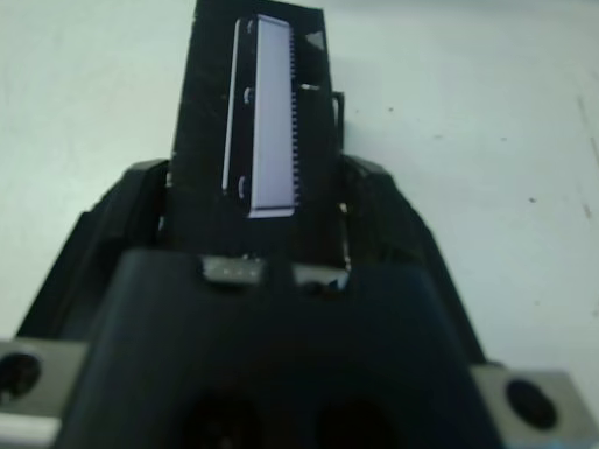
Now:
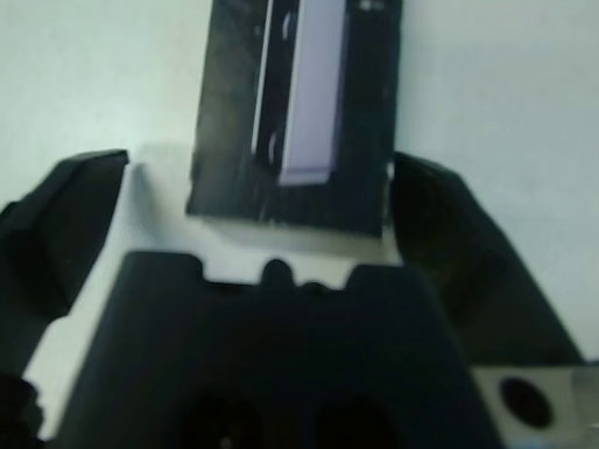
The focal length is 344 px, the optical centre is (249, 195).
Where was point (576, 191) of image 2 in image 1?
[471, 272]
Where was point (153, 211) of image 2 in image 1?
hidden
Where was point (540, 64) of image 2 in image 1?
[443, 189]
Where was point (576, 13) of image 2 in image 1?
[466, 155]
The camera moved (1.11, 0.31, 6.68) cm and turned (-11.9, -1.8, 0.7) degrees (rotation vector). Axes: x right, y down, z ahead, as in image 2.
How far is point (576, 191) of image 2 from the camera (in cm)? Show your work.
Same point in image 1: (471, 272)
Lens distortion: small
With the camera's turn undone = (471, 272) rotated by (11.9, 1.8, -0.7) degrees = (482, 197)
Parallax in x = 482 - 576 = -94 px
Pixels from centre = 482 - 249 = 233 px
Depth = (focal length × move right - pixels from centre × move ahead) / parallax = (344 × 1.11 - 233 × 6.68) / (-94) = (381.84 - 1556.44) / (-94) = -1174.6 / (-94) = 12.5 cm
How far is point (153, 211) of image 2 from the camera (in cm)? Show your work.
Same point in image 1: hidden, so can't triangulate
Depth ≈ 12.7 cm
